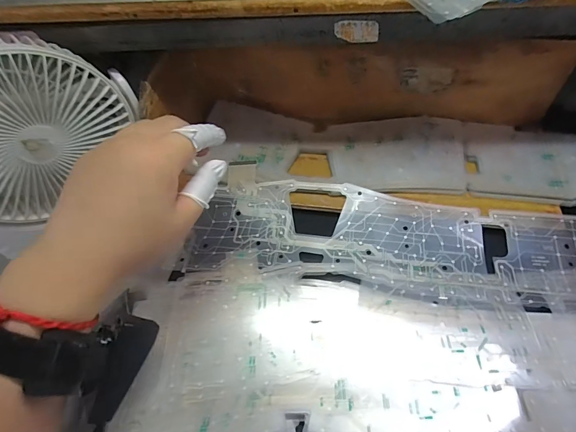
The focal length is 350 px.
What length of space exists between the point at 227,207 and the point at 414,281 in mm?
209

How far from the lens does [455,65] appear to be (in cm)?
37.7

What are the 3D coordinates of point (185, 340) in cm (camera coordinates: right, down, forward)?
(-9.0, 11.0, 31.6)

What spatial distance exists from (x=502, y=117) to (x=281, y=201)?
290 millimetres

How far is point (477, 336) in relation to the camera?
0.953ft

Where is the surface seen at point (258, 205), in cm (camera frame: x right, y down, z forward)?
(-3.2, -1.2, 38.8)

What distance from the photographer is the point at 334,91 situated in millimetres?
435

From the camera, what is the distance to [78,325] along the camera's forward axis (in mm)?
225

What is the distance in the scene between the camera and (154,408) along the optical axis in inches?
11.43

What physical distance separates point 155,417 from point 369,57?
407mm

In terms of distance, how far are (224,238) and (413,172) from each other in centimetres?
22.0

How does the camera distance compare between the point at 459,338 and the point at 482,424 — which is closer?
the point at 482,424

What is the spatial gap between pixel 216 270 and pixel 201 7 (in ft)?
0.75

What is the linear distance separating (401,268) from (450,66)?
0.755ft

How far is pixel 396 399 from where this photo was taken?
0.895 feet

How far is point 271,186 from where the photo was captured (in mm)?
395

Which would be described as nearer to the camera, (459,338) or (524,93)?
(459,338)

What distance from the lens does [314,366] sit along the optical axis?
0.29 metres

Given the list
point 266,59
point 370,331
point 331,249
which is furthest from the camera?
point 266,59

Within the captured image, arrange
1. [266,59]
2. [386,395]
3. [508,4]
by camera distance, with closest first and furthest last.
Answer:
[508,4]
[386,395]
[266,59]

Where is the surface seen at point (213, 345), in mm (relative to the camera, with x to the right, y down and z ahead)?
(-64, 113, 312)

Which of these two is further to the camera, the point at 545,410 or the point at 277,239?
the point at 277,239

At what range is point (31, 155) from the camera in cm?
32.8
